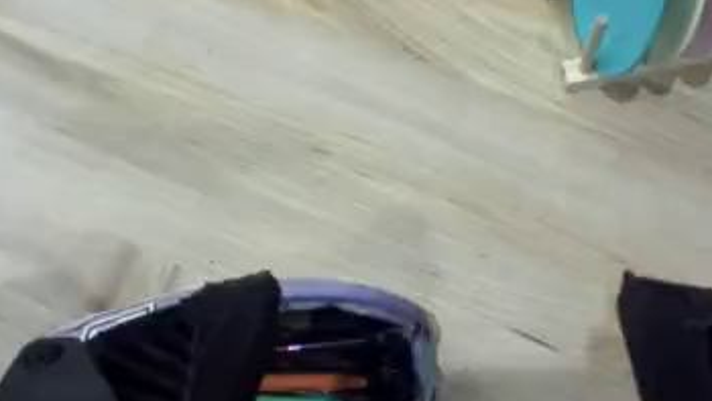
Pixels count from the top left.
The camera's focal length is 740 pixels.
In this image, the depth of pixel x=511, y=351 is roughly 43 cm.
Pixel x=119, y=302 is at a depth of 46 cm.
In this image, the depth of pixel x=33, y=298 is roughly 47 cm.
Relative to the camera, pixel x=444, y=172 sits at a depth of 46 cm.
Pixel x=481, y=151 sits 46 cm from the camera.
